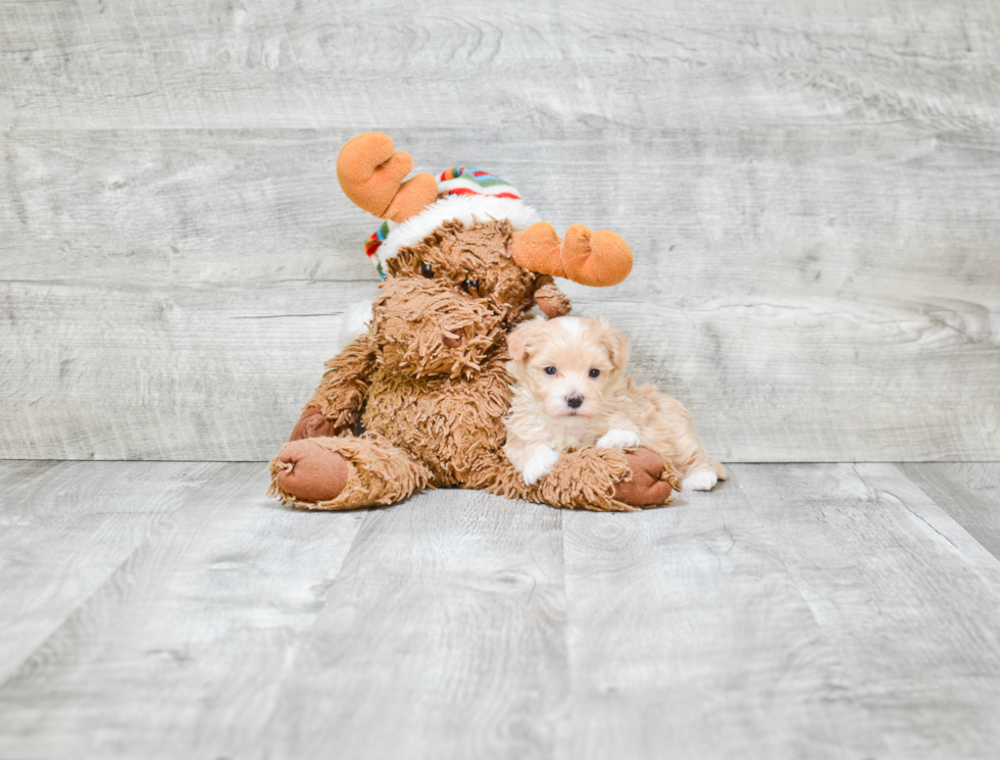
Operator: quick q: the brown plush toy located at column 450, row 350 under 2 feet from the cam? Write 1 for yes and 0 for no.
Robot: 0
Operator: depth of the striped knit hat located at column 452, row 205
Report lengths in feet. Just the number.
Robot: 4.0
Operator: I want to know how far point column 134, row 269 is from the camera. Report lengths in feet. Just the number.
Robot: 4.5
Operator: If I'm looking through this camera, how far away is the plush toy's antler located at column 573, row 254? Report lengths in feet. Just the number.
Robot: 3.9
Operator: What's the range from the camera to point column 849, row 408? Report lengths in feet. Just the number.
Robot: 4.5
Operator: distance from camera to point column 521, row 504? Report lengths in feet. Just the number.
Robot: 4.0
